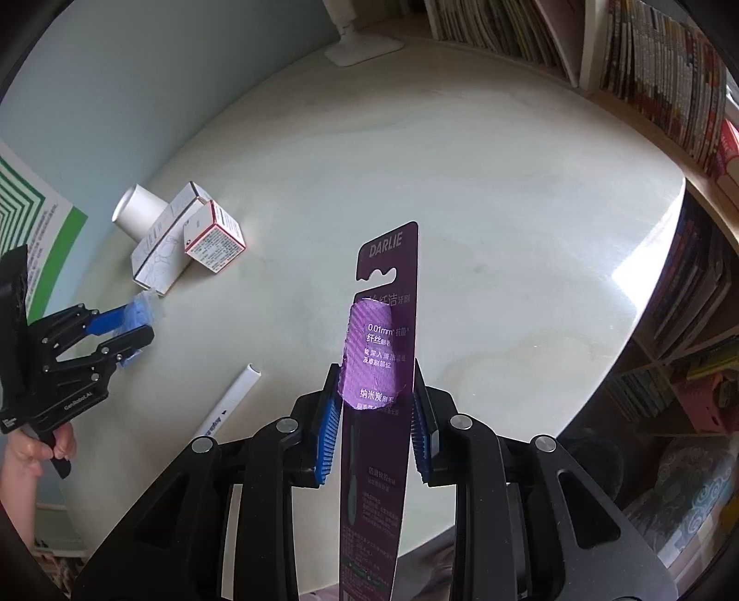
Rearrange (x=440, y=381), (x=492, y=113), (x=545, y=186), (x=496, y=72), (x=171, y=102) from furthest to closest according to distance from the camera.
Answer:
(x=171, y=102) → (x=496, y=72) → (x=492, y=113) → (x=545, y=186) → (x=440, y=381)

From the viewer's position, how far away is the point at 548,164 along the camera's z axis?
0.180 m

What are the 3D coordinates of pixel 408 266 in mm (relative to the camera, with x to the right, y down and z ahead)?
(13, -13, 105)

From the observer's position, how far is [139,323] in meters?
0.167

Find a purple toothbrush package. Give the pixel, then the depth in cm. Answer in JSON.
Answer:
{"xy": [386, 324], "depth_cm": 10.4}

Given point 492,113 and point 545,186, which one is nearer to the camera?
point 545,186

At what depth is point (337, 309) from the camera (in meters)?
0.181

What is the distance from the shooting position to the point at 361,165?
0.739ft

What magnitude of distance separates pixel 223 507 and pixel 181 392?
0.614 feet

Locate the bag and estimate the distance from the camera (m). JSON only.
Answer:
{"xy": [141, 312], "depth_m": 0.172}

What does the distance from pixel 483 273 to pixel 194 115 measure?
57.6cm

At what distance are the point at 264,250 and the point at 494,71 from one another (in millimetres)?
349

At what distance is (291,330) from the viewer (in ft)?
0.608

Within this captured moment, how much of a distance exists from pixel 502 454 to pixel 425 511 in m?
0.092

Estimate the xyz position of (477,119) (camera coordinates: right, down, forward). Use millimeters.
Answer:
(98, -172, 215)

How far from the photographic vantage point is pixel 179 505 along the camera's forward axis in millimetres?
45

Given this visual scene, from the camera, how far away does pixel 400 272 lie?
107mm

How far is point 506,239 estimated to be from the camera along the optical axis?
6.61 inches

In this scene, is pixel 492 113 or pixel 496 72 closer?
pixel 492 113
